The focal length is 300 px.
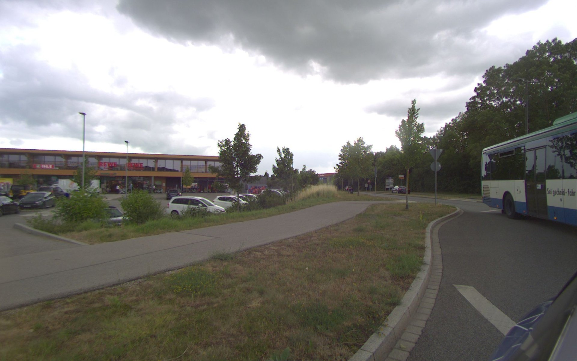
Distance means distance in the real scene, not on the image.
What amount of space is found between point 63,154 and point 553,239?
73.9 meters

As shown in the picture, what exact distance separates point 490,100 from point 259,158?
32998 millimetres

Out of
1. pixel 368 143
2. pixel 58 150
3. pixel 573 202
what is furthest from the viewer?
pixel 58 150

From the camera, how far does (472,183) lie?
4204 centimetres

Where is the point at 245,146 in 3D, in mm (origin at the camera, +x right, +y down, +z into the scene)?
(-2322, -1768, 17864)

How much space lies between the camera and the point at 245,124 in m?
19.1

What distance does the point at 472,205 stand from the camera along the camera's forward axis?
18447 millimetres

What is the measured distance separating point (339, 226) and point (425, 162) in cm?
4910

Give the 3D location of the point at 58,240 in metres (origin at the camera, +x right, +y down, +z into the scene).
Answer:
(-5.52, 1.49, 7.27)

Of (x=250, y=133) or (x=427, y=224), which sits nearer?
(x=427, y=224)

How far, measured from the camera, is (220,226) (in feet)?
29.3

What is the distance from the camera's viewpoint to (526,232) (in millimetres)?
8126

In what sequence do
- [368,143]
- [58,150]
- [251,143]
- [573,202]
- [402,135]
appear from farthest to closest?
[58,150] > [368,143] > [251,143] > [402,135] > [573,202]

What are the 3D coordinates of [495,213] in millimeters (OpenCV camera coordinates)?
(9320, 1538, 13186)

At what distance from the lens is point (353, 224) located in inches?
360

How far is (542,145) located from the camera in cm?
913

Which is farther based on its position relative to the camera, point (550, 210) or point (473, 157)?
point (473, 157)

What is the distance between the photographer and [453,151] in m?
44.6

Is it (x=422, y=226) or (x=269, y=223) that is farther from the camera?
(x=269, y=223)

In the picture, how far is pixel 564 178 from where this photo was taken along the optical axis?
814cm

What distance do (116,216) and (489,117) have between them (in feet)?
119

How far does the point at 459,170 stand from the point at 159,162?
58701mm

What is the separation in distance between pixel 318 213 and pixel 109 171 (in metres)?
55.6
